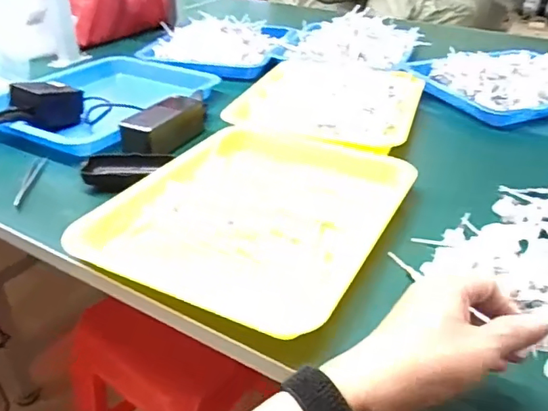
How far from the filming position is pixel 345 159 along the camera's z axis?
0.63 m

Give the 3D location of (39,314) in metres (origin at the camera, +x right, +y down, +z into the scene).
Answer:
(-0.687, 0.319, 1.512)

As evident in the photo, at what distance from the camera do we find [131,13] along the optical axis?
3.798 feet

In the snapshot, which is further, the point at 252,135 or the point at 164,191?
the point at 252,135

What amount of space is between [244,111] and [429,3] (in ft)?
5.22

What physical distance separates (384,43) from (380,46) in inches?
0.42

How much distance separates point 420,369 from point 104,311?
599 mm

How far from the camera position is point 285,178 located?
606mm

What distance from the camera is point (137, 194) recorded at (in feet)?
1.80

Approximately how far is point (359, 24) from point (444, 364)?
2.920 ft

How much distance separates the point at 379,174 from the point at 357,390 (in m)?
0.36

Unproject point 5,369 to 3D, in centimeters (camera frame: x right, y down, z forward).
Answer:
(-64.0, 39.1, 123.0)

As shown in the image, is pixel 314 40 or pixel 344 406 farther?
pixel 314 40

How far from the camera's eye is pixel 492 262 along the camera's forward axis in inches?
17.56

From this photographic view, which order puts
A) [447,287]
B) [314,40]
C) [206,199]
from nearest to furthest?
[447,287], [206,199], [314,40]

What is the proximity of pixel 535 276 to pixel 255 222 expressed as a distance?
10.56 inches

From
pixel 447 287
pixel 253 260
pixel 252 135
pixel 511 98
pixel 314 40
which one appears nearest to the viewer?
pixel 447 287

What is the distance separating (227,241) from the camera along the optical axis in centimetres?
51.4

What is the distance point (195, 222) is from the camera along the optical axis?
53.7cm

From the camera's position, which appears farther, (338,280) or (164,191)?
(164,191)

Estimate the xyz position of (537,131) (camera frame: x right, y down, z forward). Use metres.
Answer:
(0.386, -0.108, 0.756)

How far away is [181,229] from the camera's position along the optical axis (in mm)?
527

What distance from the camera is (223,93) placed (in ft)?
2.88
